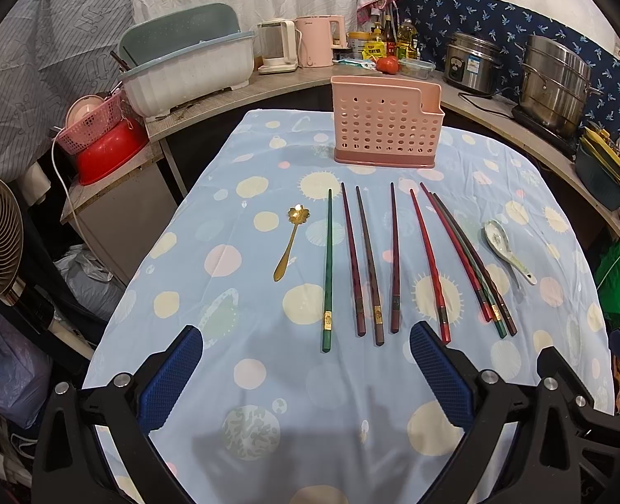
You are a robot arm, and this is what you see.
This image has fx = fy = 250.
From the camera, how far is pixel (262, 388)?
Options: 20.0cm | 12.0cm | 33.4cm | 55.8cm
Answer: 20.0cm
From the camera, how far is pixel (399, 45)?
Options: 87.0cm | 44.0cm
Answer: 87.0cm
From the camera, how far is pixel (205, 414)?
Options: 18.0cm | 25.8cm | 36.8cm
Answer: 18.0cm
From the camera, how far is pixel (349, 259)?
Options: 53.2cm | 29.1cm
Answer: 29.1cm
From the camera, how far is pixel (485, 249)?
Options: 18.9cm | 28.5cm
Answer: 28.5cm
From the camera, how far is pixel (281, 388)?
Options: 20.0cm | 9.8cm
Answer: 20.0cm
